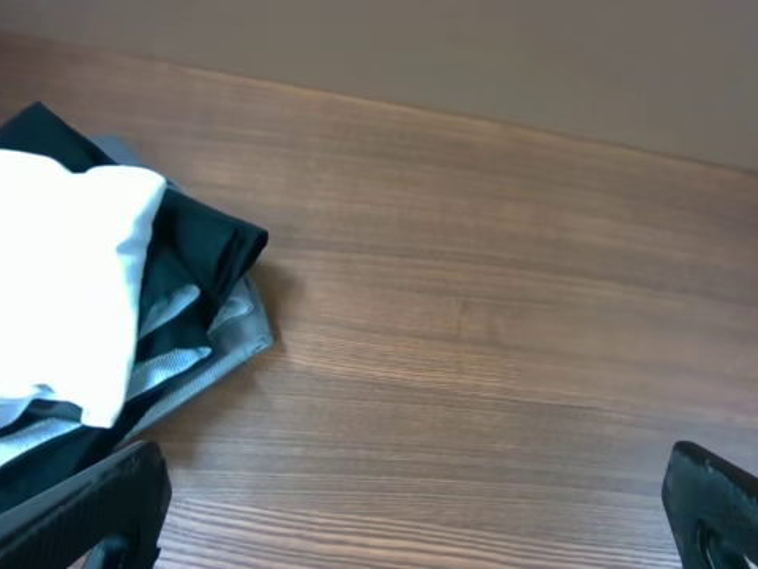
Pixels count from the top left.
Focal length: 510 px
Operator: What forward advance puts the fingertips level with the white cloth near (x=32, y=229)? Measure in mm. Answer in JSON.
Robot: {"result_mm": 261}
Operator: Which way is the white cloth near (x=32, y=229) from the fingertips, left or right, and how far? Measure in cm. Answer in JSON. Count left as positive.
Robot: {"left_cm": 26.9}
